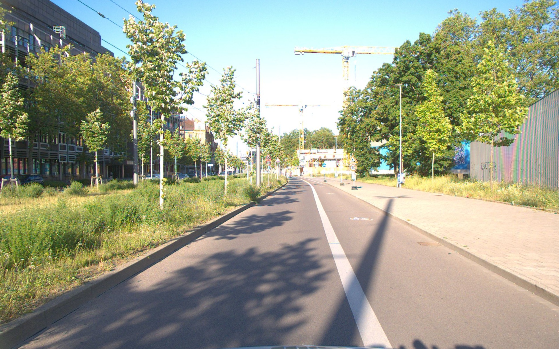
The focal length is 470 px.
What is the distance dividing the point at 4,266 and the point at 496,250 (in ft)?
27.0

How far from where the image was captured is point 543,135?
32.3 meters

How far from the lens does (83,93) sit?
52493 millimetres

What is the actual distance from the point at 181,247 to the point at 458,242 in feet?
19.0

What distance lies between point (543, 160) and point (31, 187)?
3188 centimetres

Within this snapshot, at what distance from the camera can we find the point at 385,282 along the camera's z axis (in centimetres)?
682

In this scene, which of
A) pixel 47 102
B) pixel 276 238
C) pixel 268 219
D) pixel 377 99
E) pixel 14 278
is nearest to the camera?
pixel 14 278

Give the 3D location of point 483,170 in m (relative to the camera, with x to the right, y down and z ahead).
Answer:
(19.42, -0.12, 45.70)

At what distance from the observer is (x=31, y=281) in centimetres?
549

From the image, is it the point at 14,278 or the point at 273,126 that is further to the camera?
the point at 273,126

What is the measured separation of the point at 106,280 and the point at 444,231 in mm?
8662

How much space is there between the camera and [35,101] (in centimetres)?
5218

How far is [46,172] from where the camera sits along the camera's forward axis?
220 ft

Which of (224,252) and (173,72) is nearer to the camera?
(224,252)

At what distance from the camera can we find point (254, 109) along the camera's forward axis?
1411 inches

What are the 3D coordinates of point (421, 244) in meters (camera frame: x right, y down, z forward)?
(3.07, 1.54, 10.49)

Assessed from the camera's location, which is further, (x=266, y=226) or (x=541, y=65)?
(x=541, y=65)

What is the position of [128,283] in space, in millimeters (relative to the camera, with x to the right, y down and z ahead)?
(-2135, 1459, 6458)

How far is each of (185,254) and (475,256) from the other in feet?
17.7

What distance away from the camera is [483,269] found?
7.82 metres

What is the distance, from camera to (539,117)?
32.9 meters

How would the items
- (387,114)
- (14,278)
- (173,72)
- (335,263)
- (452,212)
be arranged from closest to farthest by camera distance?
(14,278), (335,263), (173,72), (452,212), (387,114)

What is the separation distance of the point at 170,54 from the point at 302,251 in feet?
21.6
